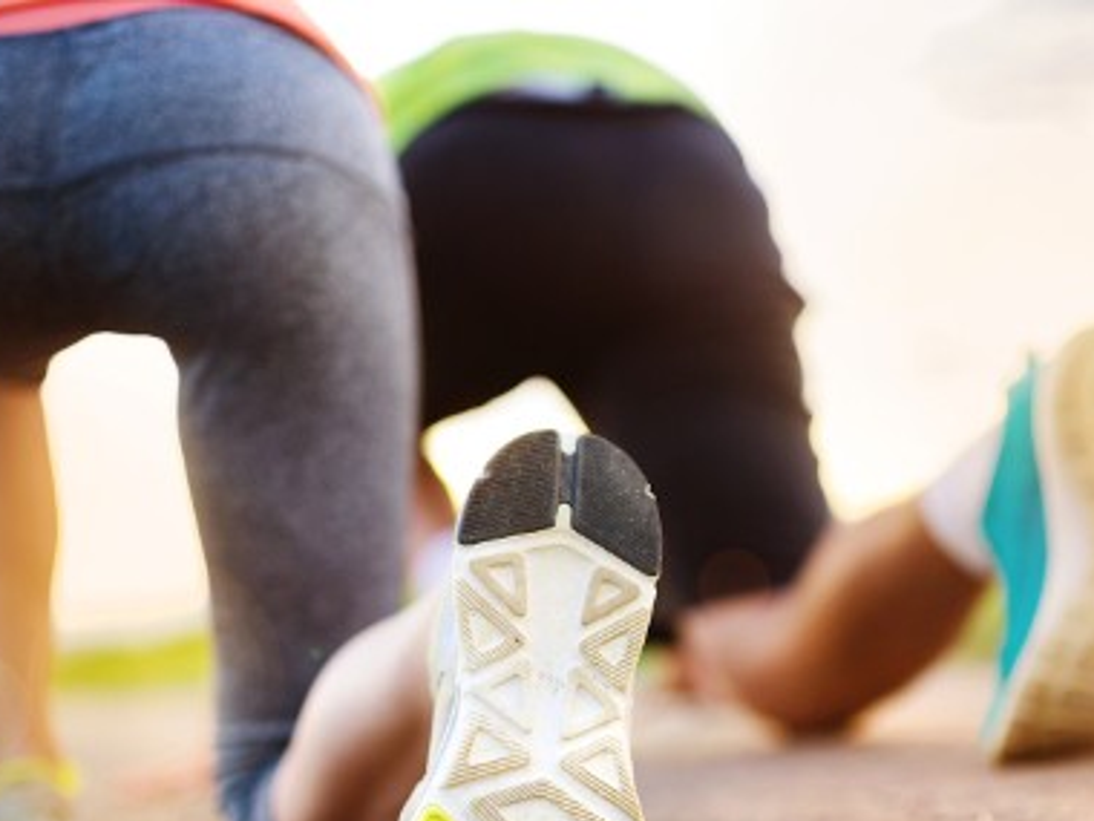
Query: Give me the depth of the gray leggings. Answer in m.
Result: Approx. 1.32 m.
Query: I want to know how far the surface at (x=272, y=326) is from the black shorts near (x=629, y=312). Answer in m.
Result: Approx. 0.63 m.
Query: What's the camera's distance to the black shorts near (x=629, y=312) (m)?
Result: Approx. 1.92 m.
